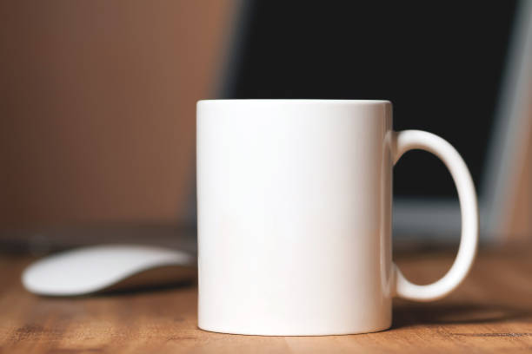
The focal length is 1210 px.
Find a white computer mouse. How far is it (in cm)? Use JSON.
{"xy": [107, 269], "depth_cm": 63.9}
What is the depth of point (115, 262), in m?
0.649
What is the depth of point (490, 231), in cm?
77.7
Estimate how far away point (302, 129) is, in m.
0.505
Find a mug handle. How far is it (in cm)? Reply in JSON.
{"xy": [466, 213], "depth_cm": 53.0}
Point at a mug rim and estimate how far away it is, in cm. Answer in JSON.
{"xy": [300, 101], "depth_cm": 50.4}
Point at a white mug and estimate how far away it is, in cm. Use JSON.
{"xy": [307, 217], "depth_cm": 50.8}
